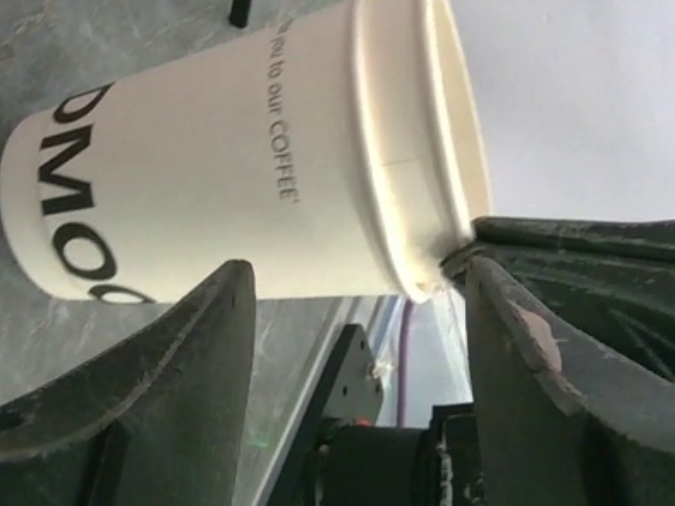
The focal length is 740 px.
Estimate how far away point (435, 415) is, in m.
0.390
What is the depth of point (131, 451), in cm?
7.0
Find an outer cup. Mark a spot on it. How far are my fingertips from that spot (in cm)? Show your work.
Where the fingertips would meet: at (357, 278), depth ~ 14.9 cm
Outer cup: at (282, 153), depth ~ 17.7 cm
Ahead = object depth - fingertip depth = 17.7 - 14.9 = 2.8 cm
Right of the fingertips ~ -1.8 cm
Down from the fingertips ~ -2.6 cm
Total distance = sqrt(ahead**2 + right**2 + down**2) = sqrt(2.8**2 + (-1.8)**2 + (-2.6)**2) = 4.2 cm
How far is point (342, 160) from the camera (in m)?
0.171
